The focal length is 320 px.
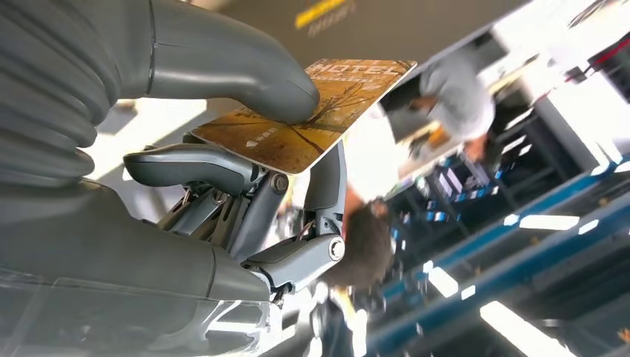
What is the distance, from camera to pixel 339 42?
1.153ft

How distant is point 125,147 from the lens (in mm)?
601

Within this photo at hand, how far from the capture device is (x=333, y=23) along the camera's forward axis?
0.363m

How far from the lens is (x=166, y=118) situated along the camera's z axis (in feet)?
1.926

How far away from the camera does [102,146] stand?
56.1 cm

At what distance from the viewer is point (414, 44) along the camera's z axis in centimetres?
32.4

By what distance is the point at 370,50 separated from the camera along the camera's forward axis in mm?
337

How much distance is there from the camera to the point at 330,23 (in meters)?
0.364

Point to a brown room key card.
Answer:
(332, 120)
